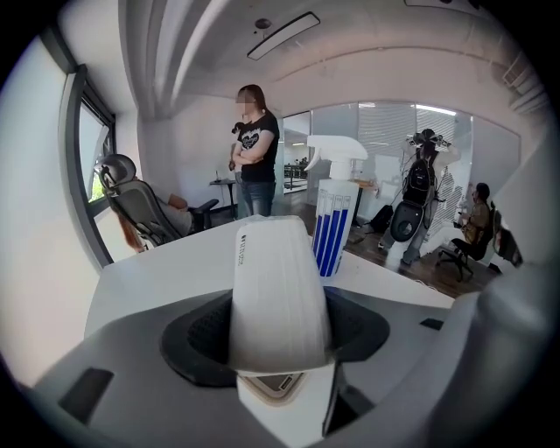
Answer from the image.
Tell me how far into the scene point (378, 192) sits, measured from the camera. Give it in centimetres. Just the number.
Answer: 220.4
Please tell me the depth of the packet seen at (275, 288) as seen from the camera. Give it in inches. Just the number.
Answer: 2.7
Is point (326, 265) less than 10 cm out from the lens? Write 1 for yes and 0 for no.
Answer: 0
